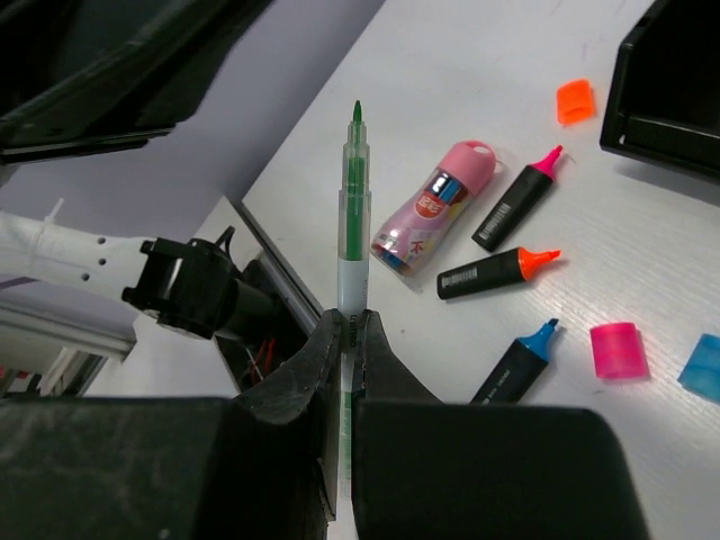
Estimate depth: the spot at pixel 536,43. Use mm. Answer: 417
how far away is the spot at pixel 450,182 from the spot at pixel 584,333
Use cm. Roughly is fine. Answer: 16
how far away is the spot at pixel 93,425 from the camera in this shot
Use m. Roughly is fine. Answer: 0.03
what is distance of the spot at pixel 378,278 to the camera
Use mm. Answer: 427
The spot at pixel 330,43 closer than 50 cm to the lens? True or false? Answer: false
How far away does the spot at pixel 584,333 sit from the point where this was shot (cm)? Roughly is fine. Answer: 29
